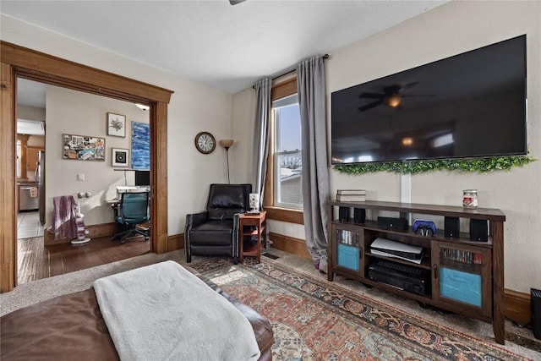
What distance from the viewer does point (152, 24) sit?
229cm

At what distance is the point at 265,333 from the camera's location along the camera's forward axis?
37.6 inches

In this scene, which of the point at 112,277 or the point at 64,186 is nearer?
the point at 112,277

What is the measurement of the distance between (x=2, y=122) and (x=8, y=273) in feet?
4.82

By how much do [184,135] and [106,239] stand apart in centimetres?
243

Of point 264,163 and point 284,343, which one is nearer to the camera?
point 284,343

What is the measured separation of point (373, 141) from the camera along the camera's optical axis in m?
2.33

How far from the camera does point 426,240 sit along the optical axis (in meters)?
2.07

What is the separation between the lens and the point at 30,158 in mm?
7309

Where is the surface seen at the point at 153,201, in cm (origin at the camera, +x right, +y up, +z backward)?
(-175, -32, -334)

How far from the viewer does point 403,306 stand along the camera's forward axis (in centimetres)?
189

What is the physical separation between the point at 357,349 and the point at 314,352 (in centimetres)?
28

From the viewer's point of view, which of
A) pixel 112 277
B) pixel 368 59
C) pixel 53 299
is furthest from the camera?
pixel 368 59

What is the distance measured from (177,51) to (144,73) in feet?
2.23

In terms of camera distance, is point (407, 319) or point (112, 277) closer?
point (112, 277)

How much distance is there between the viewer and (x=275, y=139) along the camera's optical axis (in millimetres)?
3592

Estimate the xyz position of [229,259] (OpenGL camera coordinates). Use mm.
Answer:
(-549, -1065, -2998)

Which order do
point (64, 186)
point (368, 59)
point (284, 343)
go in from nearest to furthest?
point (284, 343), point (368, 59), point (64, 186)

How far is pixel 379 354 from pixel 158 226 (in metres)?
3.01

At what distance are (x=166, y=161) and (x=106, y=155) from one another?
73.5 inches

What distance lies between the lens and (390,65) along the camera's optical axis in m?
2.35

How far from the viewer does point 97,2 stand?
2.01 metres

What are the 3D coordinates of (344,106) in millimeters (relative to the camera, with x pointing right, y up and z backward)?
(847, 851, -2561)
